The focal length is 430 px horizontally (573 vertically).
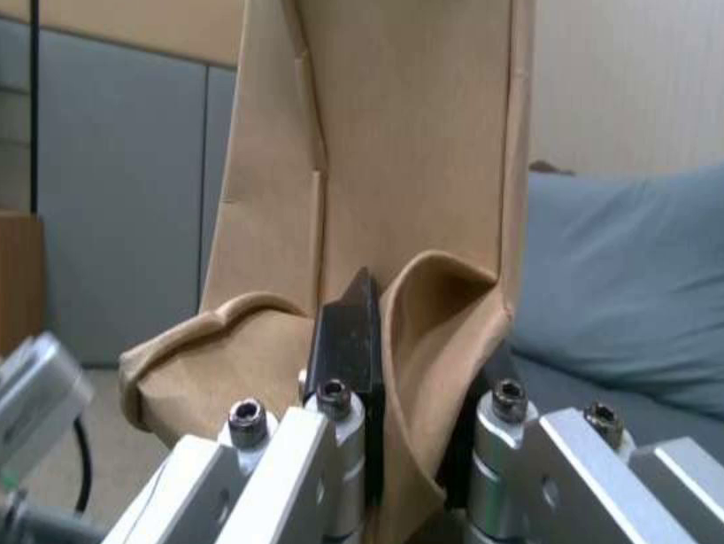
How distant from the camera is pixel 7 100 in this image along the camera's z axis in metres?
1.477

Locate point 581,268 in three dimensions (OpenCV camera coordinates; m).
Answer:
(0.517, -0.007, 1.016)

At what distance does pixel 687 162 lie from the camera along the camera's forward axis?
1.045 m

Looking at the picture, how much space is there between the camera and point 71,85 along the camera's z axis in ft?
4.902

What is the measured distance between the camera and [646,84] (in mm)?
1149

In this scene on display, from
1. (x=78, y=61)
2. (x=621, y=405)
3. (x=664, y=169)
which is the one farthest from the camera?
(x=78, y=61)

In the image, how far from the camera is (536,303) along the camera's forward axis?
3.435 feet

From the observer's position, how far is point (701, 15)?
40.40 inches

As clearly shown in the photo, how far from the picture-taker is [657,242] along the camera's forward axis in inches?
36.84

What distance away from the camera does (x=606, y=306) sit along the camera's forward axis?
37.10 inches

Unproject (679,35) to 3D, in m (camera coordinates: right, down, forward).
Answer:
(0.781, -0.435, 1.073)

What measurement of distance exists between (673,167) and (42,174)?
1.931 meters

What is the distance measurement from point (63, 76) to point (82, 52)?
0.090 meters

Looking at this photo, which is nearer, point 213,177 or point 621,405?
point 621,405

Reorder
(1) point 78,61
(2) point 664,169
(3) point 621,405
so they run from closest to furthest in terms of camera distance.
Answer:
(3) point 621,405 < (2) point 664,169 < (1) point 78,61

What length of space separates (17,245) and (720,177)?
6.303ft

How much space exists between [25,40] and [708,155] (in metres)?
2.058

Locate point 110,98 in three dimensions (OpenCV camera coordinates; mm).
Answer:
(-893, -460, 1537)

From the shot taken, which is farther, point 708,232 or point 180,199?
point 180,199

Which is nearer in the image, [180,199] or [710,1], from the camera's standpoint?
[710,1]

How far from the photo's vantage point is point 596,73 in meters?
1.299

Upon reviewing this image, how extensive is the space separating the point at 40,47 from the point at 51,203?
390 millimetres

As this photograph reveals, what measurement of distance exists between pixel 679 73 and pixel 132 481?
4.955 ft
